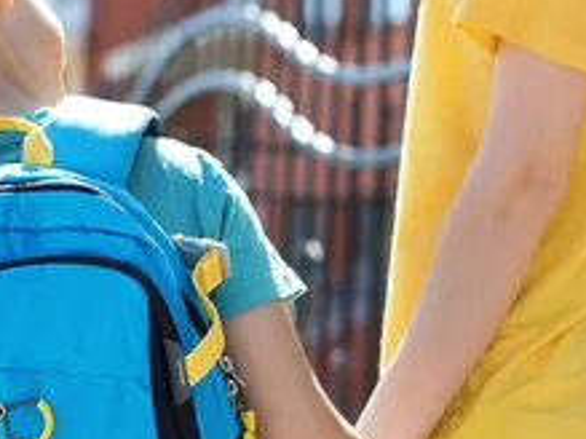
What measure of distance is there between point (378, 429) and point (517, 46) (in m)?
0.38

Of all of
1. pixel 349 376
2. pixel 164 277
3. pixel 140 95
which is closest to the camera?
pixel 164 277

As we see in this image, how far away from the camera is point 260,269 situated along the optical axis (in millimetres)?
1708

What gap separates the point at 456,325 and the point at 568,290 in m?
0.13

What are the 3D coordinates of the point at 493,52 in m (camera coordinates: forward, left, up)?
(1.76, -0.20, 0.16)

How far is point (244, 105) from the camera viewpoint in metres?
5.41

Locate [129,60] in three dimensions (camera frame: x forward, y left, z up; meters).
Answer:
(7.65, 0.69, 0.67)

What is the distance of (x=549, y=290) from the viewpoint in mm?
1719

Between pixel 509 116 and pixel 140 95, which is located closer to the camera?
pixel 509 116

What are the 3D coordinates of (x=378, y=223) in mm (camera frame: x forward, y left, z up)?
(4313, -206, -10)

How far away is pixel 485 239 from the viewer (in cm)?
168

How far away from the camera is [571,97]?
1.70 metres

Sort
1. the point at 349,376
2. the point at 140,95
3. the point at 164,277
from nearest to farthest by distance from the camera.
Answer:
1. the point at 164,277
2. the point at 349,376
3. the point at 140,95

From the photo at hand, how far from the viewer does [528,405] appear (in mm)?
1671

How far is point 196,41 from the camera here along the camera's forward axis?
557 cm

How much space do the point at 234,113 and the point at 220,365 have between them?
12.3 feet

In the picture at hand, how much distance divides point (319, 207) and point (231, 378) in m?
3.48

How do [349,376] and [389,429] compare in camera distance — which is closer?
[389,429]

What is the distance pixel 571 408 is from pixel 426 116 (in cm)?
35

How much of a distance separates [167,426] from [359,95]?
2.90m

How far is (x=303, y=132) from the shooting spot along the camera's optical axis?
4519 millimetres

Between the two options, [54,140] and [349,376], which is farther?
[349,376]

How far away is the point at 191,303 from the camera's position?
1598 mm
